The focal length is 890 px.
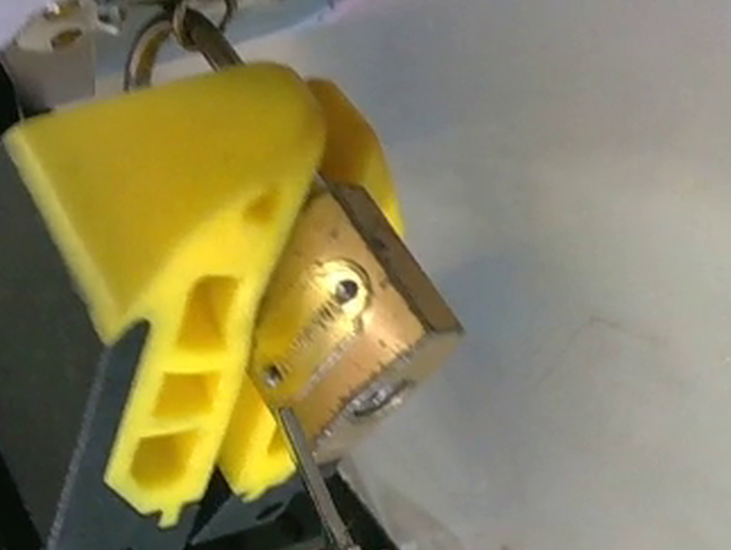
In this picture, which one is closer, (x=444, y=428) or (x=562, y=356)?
(x=562, y=356)

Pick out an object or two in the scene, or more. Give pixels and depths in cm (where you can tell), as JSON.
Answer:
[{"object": "padlock", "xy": [358, 320], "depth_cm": 11.4}, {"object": "key", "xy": [329, 514]}]

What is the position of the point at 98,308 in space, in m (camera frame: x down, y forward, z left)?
(0.004, 0.107, 0.032)

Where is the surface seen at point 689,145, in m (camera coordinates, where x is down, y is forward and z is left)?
(-0.016, 0.108, -0.039)

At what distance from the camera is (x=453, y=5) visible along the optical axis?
15.7 centimetres

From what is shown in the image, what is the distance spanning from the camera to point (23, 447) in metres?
0.12

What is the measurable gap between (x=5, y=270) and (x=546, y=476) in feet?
0.38

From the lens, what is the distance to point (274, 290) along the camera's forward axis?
120 millimetres

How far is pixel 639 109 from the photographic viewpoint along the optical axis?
11.6cm

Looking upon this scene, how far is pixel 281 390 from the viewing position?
0.12 meters

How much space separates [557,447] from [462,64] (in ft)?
0.25

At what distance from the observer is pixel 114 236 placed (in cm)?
10.8

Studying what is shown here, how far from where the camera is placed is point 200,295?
0.383 feet

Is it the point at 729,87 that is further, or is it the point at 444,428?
the point at 444,428

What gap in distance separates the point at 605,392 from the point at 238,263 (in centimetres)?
6.9

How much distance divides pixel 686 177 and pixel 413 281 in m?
0.04

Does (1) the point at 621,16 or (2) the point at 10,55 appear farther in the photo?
(2) the point at 10,55

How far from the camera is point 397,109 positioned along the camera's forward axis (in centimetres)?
20.0
